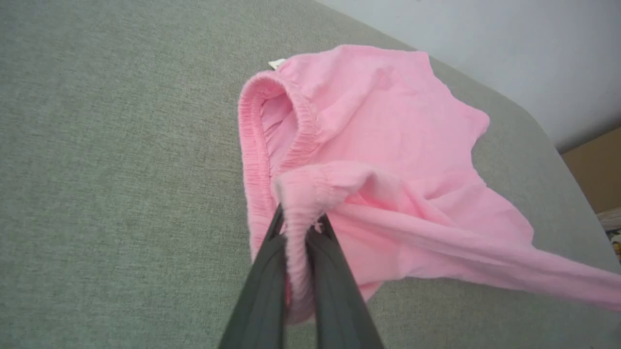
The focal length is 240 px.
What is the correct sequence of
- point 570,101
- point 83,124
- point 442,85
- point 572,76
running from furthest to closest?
point 570,101
point 572,76
point 442,85
point 83,124

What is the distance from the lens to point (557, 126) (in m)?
0.860

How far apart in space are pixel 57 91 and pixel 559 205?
24.34 inches

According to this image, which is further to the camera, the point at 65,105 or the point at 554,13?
the point at 554,13

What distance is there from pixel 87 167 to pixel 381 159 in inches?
8.54

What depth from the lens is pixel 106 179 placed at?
14.3cm

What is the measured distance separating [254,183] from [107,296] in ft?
0.332

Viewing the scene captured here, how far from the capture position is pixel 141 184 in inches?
5.86

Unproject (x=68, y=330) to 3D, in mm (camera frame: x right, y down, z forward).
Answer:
(-125, 85, 116)

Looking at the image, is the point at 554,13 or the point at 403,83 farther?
the point at 554,13

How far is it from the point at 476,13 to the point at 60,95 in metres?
0.726

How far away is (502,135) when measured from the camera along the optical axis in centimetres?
39.0

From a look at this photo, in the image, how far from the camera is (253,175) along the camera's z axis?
0.539 ft

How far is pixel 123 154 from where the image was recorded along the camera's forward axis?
15.1 centimetres

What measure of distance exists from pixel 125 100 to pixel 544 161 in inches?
24.20

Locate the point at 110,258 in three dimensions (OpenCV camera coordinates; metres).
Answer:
(-0.111, 0.052, 0.132)

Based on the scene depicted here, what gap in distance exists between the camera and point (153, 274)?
137 millimetres

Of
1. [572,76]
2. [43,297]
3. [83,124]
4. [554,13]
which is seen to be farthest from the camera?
[572,76]

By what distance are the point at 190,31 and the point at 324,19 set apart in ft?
0.631

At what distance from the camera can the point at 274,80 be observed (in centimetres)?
17.0

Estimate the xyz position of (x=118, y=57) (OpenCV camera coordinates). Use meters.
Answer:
(-0.143, -0.082, 0.175)

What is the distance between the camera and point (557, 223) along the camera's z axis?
13.39 inches

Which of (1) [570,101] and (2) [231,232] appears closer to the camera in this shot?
(2) [231,232]
